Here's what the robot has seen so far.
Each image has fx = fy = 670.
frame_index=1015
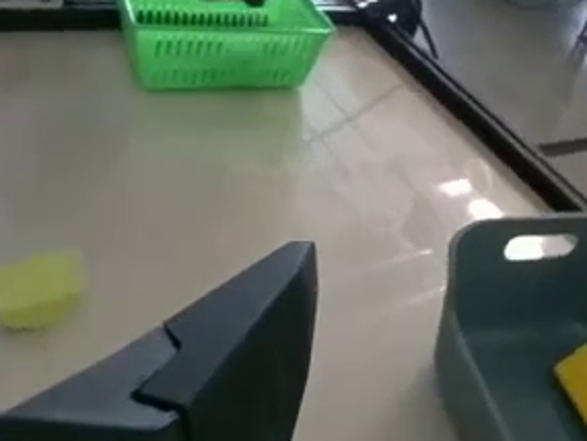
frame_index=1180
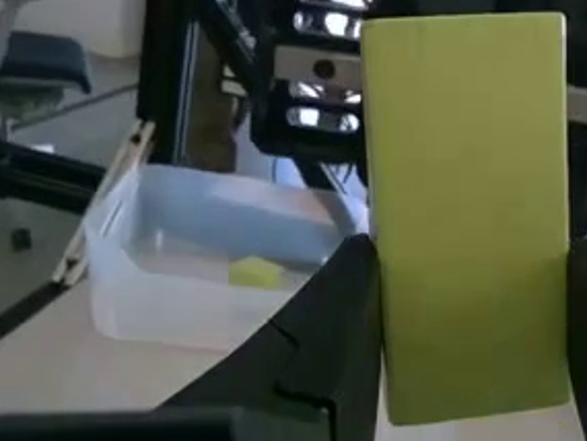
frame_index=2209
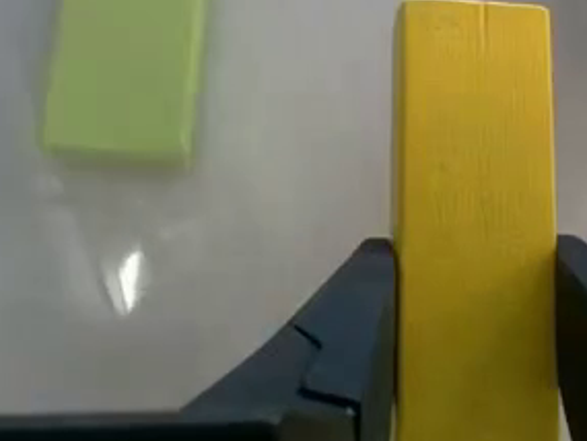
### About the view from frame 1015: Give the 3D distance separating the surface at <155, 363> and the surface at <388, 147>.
44.5 centimeters.

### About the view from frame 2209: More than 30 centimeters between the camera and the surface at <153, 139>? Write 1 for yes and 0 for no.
0

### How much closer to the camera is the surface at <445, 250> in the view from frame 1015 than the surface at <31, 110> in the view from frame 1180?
198.2 centimeters.

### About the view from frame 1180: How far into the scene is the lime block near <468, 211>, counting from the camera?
9.5 centimeters.

